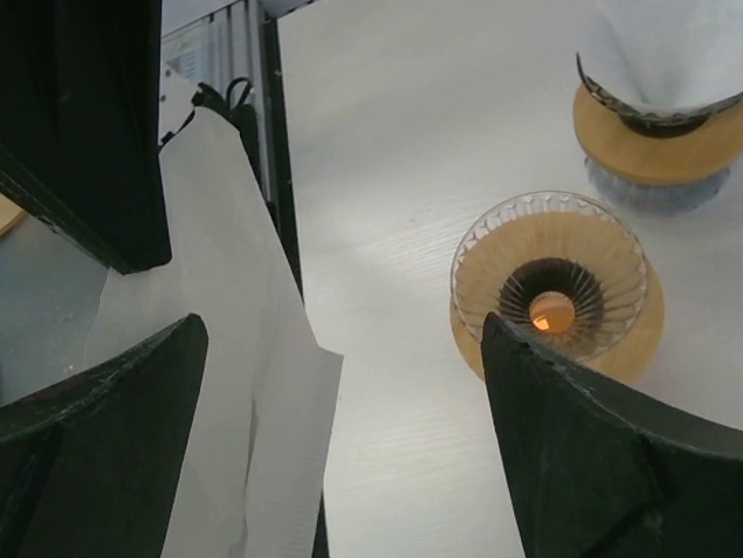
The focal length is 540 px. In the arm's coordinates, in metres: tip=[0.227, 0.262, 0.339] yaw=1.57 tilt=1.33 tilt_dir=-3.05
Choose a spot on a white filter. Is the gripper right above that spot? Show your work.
White filter: pixel (681, 45)
Where the gripper would land: (490, 444)
Error right in the picture ≈ 0.164 m
Error up in the picture ≈ 0.225 m
Picture right, in the arm's axes = (cos(yaw), sin(yaw)) = (cos(1.57), sin(1.57)) = (0.001, 1.000)
Picture up, in the arm's axes = (-sin(yaw), cos(yaw)) = (-1.000, 0.001)
Move = error right × picture right + error up × picture up = 0.164 × (0.001, 1.000) + 0.225 × (-1.000, 0.001) = (-0.225, 0.164) m
Target = tip + move = (0.227, 0.262) + (-0.225, 0.164) = (0.002, 0.426) m
Distance to move = √((-0.225)² + 0.164²) = 0.278 m
Lined up (within 0.02 m)? 0.278 ≥ 0.02, so no
